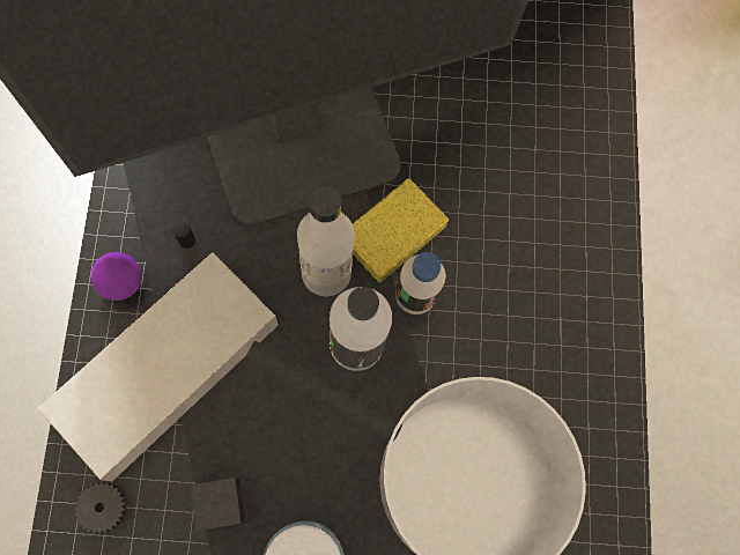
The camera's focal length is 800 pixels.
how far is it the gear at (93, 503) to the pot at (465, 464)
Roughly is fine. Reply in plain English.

Straight-line distance, the gear at (93, 503) to the pot at (465, 464): 41 cm.

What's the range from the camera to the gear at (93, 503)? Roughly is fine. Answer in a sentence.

The camera is separated from the gear at (93, 503) by 86 cm.

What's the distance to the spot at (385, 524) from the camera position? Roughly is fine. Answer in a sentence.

By my estimate, the spot at (385, 524) is 89 cm from the camera.

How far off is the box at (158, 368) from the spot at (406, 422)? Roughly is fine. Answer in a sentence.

The straight-line distance between the spot at (406, 422) and the box at (158, 368) is 29 cm.

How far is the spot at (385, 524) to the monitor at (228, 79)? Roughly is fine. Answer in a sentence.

The vector from the spot at (385, 524) to the monitor at (228, 79) has a length of 51 cm.

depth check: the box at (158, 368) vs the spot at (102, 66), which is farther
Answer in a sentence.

Looking at the box at (158, 368) and the spot at (102, 66), the one further back is the box at (158, 368).

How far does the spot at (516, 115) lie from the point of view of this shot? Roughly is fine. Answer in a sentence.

From the lens, the spot at (516, 115) is about 104 cm away.

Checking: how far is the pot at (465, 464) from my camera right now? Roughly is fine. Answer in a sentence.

Seen from the camera, the pot at (465, 464) lies at a depth of 91 cm.

